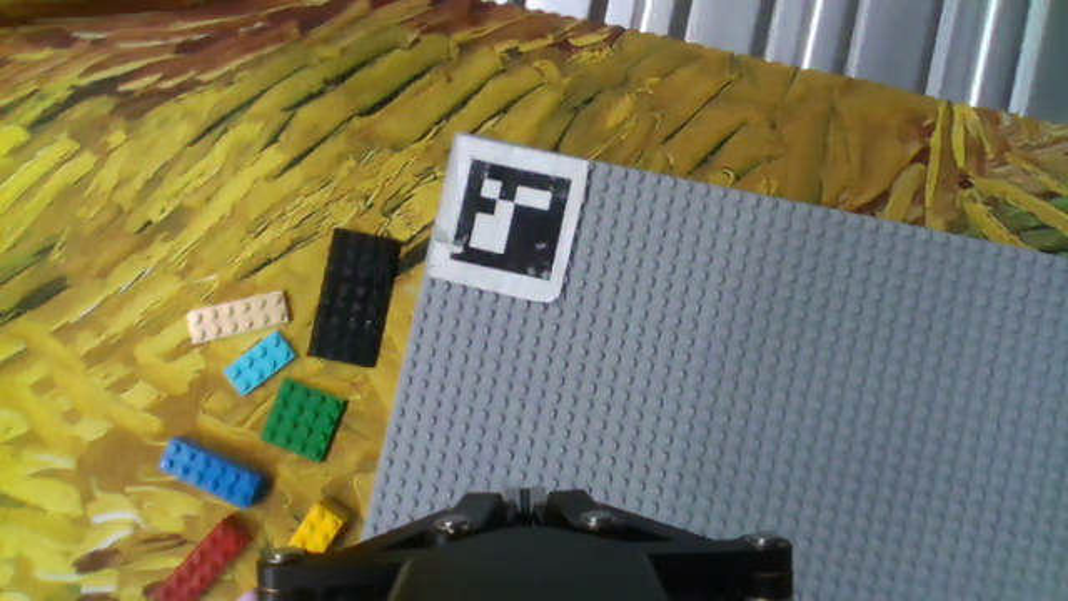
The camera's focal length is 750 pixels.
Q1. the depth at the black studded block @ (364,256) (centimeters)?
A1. 36.4 cm

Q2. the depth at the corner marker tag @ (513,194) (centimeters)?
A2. 36.1 cm

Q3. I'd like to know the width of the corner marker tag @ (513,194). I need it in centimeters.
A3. 6.6 cm

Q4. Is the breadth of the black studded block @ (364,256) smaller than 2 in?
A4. Yes

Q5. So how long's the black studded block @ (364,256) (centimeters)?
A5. 6.1 cm

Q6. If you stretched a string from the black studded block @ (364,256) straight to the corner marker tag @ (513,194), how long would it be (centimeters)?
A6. 7.8 cm

